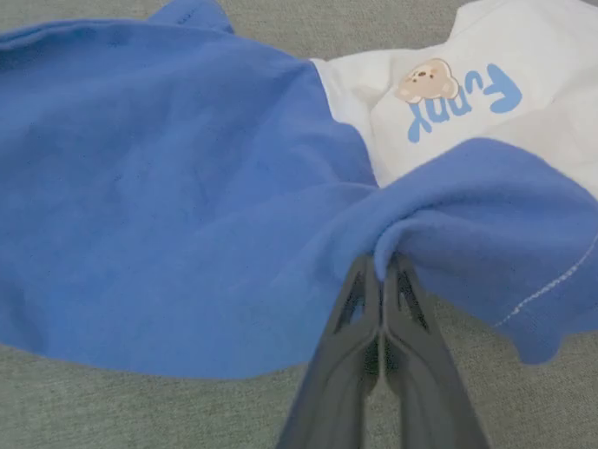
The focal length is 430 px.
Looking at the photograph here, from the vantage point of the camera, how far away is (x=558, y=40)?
177 mm

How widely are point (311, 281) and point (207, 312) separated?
0.049 metres

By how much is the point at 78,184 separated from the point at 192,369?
7.8 centimetres

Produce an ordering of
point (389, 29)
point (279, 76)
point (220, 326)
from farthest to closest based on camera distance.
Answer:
point (389, 29) > point (279, 76) > point (220, 326)

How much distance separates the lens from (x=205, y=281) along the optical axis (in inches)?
6.18

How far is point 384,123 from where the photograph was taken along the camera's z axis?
0.183 metres

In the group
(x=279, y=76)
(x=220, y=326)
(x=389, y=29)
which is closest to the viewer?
(x=220, y=326)

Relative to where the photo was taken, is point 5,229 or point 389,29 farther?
point 389,29

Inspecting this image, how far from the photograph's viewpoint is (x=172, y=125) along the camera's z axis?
0.176 meters

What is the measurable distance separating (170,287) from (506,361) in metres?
0.136

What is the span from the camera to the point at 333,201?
0.143m

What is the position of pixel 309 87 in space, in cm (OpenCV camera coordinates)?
(0.4, -5.8, 18.4)

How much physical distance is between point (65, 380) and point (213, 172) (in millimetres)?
89

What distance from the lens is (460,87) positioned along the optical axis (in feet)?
0.592

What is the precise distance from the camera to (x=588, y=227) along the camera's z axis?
0.102m

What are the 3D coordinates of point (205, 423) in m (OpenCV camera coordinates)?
(-0.032, 0.071, 0.165)

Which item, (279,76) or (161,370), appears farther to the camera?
(279,76)

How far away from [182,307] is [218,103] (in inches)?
3.09

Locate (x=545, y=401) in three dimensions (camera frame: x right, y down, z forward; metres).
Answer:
(0.103, 0.077, 0.167)

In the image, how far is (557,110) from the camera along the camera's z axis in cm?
17.3

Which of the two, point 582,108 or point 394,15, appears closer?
point 582,108

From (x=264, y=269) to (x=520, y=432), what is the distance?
12.4cm

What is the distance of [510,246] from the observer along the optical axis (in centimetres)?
10.3
